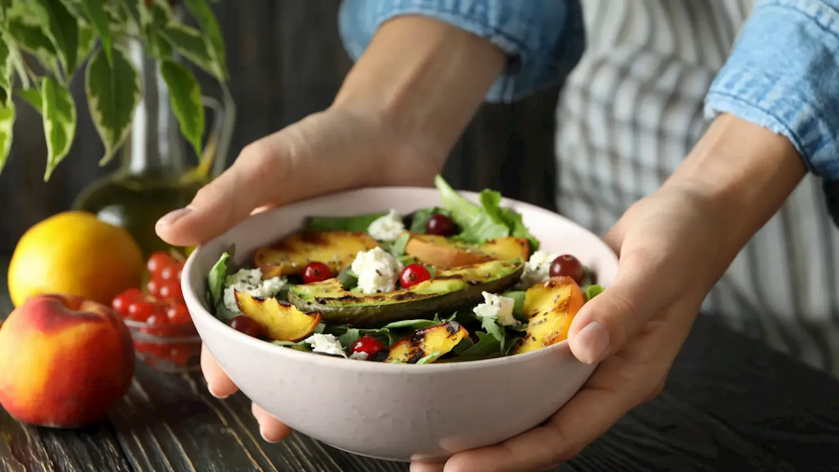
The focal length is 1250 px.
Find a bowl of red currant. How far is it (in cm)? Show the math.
Location: (161, 317)
Opposite edges: (149, 257), (172, 372)
Apparent span = √((172 - 149)² + (372 - 257)²) = 117 px
Actual span ≈ 6.5 cm
Depth = focal length × actual span / apparent span = 1250 × 6.5 / 117 = 69.4 cm
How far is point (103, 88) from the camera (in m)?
0.704
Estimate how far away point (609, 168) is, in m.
0.976
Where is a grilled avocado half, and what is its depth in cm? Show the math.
Location: (408, 299)
Opposite edges: (295, 305), (520, 277)
Apparent span = √((520 - 295)² + (305 - 277)²) = 227 px
Actual span ≈ 10.6 cm
Depth = focal length × actual span / apparent span = 1250 × 10.6 / 227 = 58.4 cm
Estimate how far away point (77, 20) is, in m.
0.675
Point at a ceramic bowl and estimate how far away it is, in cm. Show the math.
Location: (393, 389)
Opposite edges: (195, 325), (588, 375)
Apparent span = √((588 - 195)² + (375 - 325)²) = 396 px
Actual span ≈ 16.8 cm
Depth = focal length × actual span / apparent span = 1250 × 16.8 / 396 = 53.0 cm
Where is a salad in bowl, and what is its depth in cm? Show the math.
Location: (404, 286)
Opposite edges: (206, 290), (596, 280)
Apparent span = √((596 - 206)² + (290 - 280)²) = 390 px
Actual span ≈ 18.7 cm
Depth = focal length × actual span / apparent span = 1250 × 18.7 / 390 = 59.9 cm
